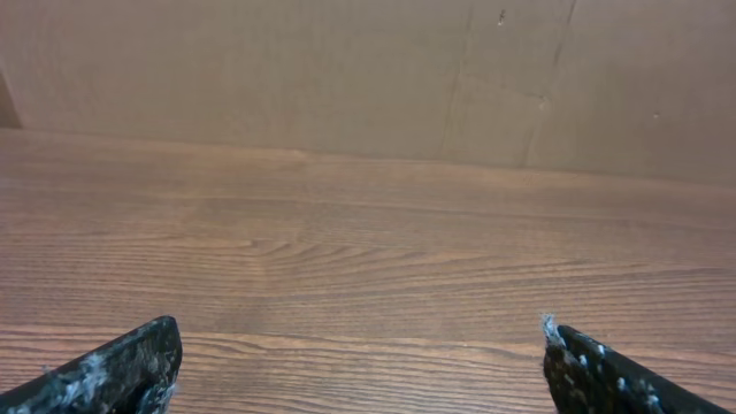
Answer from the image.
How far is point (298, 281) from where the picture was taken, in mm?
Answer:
Approx. 349 mm.
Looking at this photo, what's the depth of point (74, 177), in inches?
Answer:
Approx. 18.5 in.
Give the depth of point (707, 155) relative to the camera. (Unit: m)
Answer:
Approx. 0.644 m.
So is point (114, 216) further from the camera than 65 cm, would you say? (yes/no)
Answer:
No.
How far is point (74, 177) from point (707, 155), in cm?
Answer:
Approx. 98.1 cm.
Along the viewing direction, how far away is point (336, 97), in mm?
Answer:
Approx. 577 mm.
